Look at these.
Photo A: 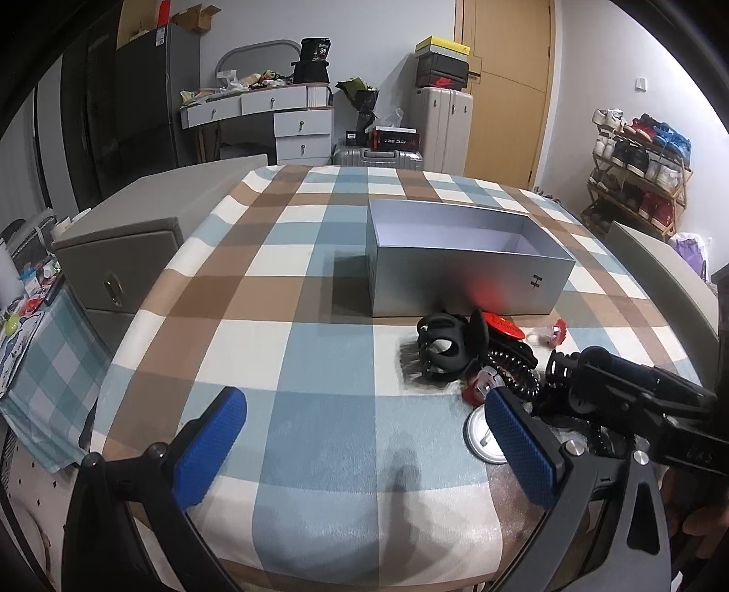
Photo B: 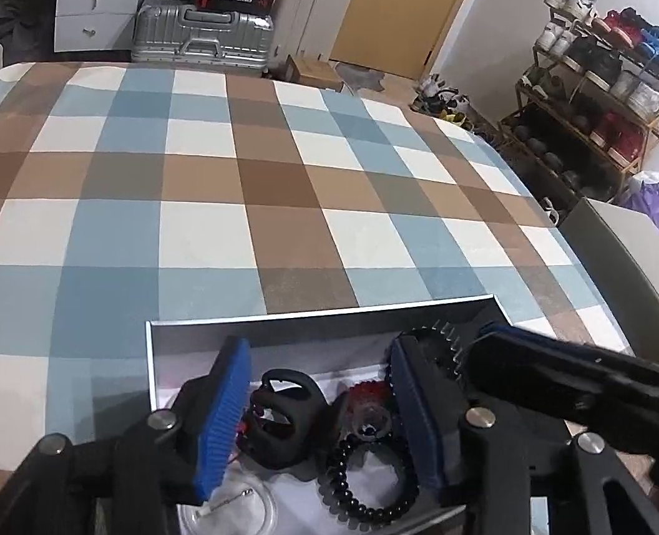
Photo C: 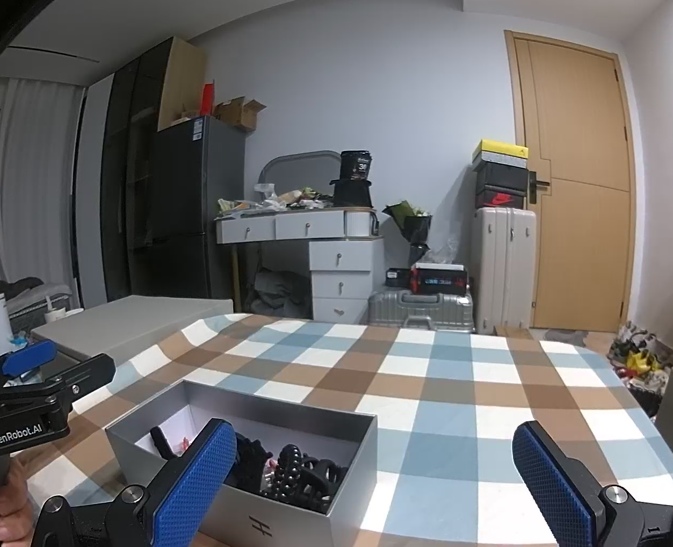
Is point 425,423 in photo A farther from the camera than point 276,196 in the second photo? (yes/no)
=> no
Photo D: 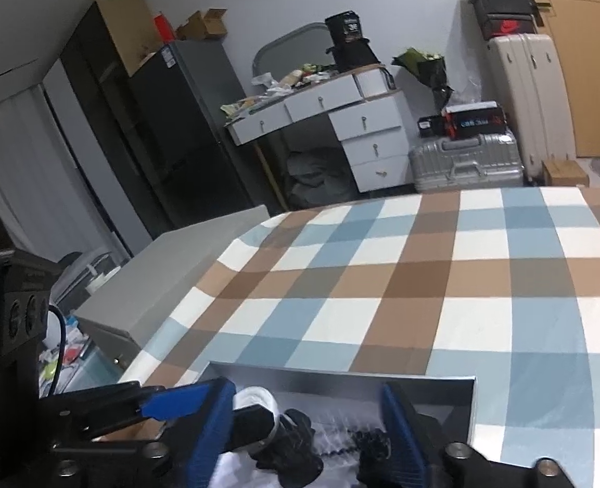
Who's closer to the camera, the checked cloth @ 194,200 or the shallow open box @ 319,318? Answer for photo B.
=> shallow open box
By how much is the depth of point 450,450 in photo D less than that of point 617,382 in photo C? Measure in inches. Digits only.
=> 10
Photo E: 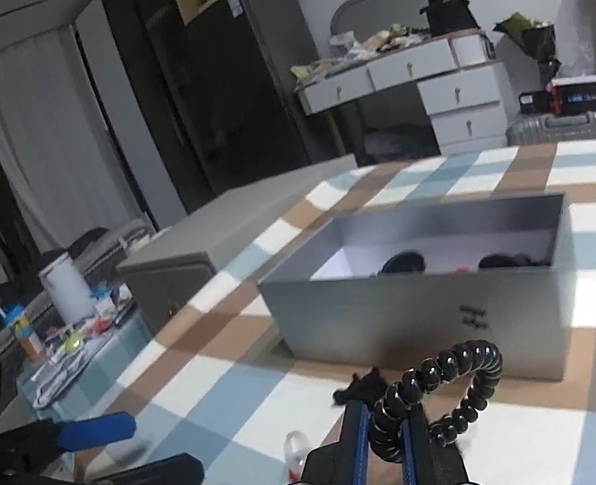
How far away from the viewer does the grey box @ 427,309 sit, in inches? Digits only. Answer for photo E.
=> 7
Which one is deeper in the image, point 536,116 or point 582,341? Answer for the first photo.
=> point 536,116
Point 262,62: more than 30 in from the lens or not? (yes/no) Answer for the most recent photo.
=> yes
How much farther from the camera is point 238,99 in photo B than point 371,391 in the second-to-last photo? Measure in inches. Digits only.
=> 9
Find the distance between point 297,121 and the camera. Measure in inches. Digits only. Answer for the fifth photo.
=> 81
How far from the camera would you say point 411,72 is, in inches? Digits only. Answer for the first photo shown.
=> 56
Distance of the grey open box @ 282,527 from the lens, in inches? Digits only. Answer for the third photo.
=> 5
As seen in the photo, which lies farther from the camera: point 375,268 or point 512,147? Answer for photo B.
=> point 512,147
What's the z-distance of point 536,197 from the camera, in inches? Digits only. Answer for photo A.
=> 22
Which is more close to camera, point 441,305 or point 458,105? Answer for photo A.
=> point 441,305
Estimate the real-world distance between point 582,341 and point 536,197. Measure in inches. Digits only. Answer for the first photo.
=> 20
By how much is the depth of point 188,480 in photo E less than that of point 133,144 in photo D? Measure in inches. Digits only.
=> 83
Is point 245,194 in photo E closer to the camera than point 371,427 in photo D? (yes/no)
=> no
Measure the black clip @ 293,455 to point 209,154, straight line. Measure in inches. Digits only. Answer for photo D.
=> 78
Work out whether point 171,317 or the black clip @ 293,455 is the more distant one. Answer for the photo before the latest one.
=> point 171,317
